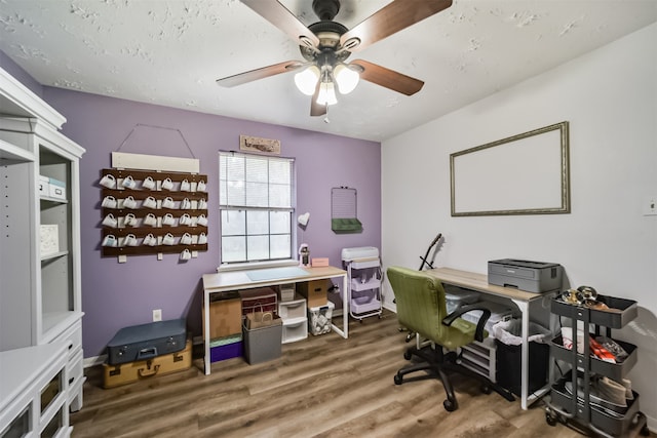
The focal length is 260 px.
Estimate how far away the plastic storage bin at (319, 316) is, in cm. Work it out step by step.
Endpoints: (327, 301), (327, 333)
Physical span ≈ 35.9 cm
Span in pixels = 333 - 301 = 32 px
Depth = focal length * physical span / span in pixels = 260 * 35.9 / 32 = 291.7 cm
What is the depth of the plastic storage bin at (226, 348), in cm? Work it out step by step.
Endpoints: (210, 351), (242, 344)
Physical span ≈ 30.6 cm
Span in pixels = sqrt((242 - 210)^2 + (351 - 344)^2) = 33 px
Depth = focal length * physical span / span in pixels = 260 * 30.6 / 33 = 241.1 cm
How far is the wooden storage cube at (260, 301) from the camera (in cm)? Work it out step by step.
Endpoints: (241, 301), (277, 301)
Physical span ≈ 37.4 cm
Span in pixels = 277 - 241 = 36 px
Depth = focal length * physical span / span in pixels = 260 * 37.4 / 36 = 270.1 cm
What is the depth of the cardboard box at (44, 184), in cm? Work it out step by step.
Endpoints: (44, 175), (44, 196)
Physical span ≈ 12.0 cm
Span in pixels = 196 - 175 = 21 px
Depth = focal length * physical span / span in pixels = 260 * 12.0 / 21 = 148.6 cm
